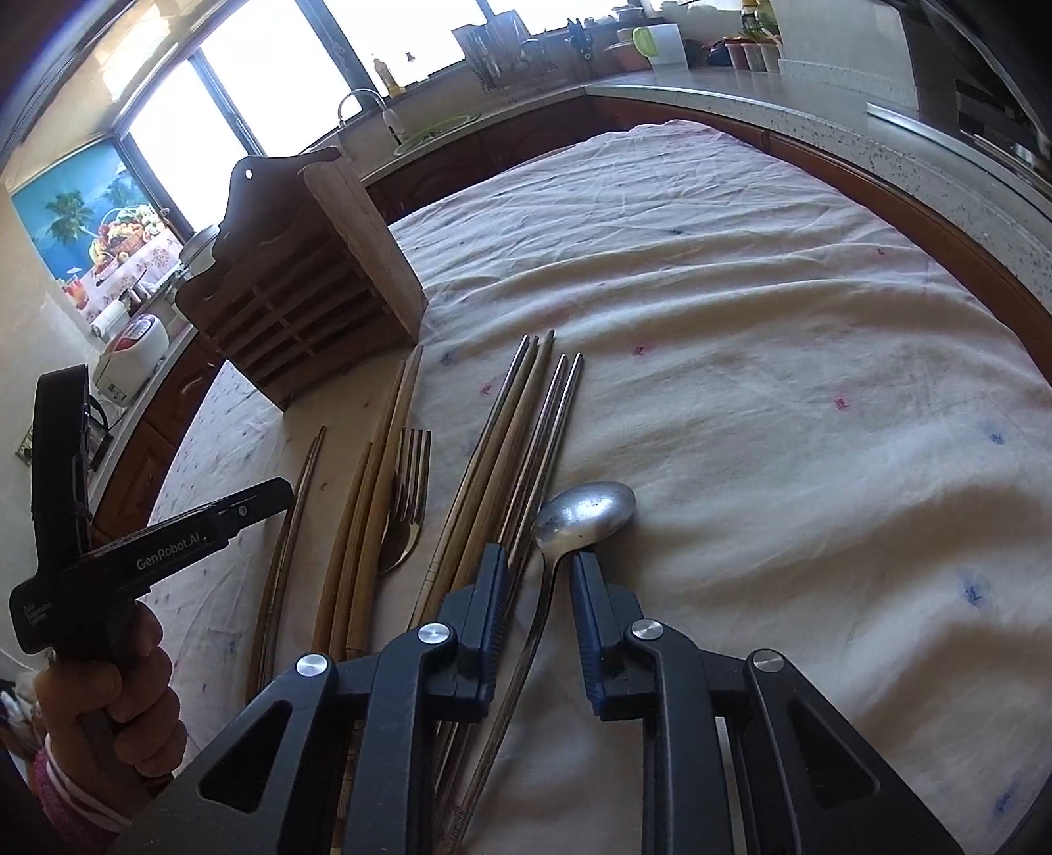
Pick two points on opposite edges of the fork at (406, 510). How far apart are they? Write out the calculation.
Real span ≈ 5.9 cm
Edges: (396, 567), (421, 429)
Span in the image = √((421 − 396)² + (567 − 429)²) = 140 px
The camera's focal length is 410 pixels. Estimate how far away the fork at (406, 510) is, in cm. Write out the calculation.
Depth = focal length × real span ÷ span in the image = 410 × 5.9 ÷ 140 = 17.3 cm
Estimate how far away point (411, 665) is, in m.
0.07
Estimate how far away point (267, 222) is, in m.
0.18
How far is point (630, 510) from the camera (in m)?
0.13
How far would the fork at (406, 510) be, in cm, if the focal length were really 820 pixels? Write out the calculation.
Depth = focal length × real span ÷ span in the image = 820 × 5.9 ÷ 140 = 34.6 cm
